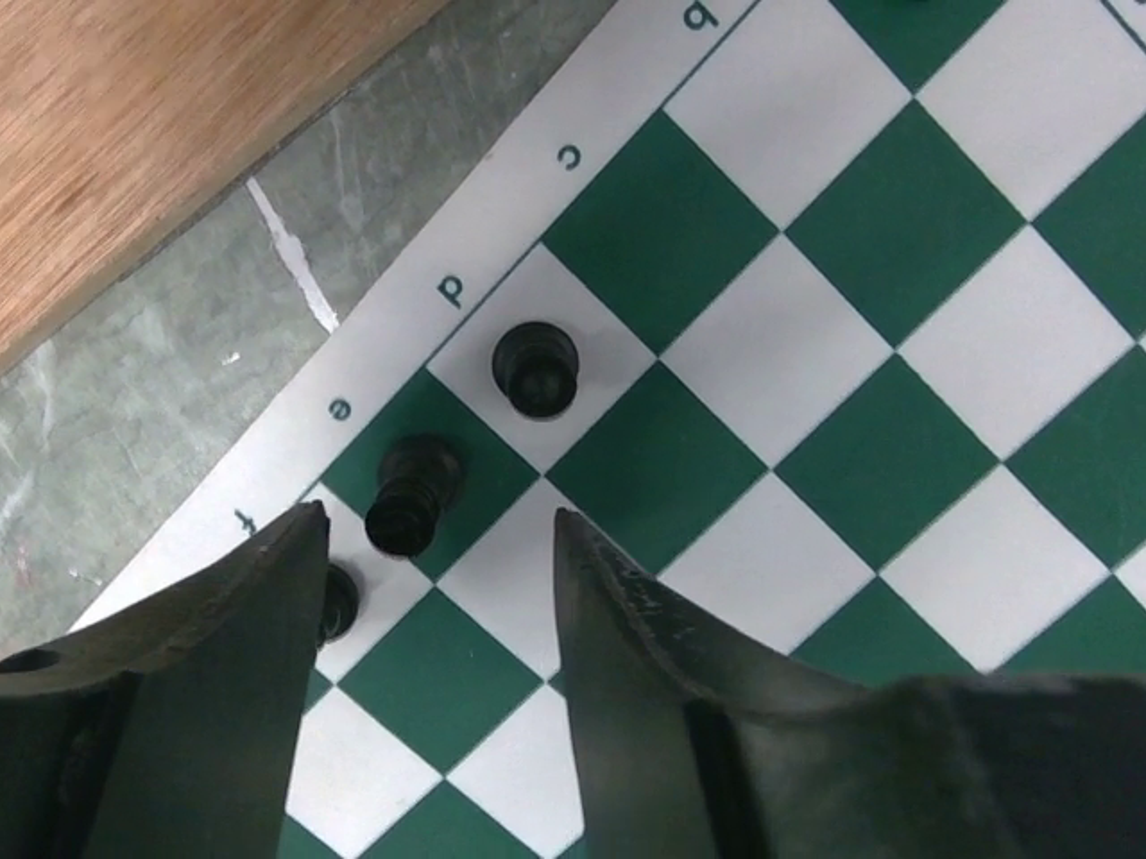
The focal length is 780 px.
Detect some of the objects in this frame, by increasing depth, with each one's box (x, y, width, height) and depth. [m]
- black chess piece: [492, 322, 88, 99], 0.136 m
- black chess piece: [365, 435, 99, 123], 0.153 m

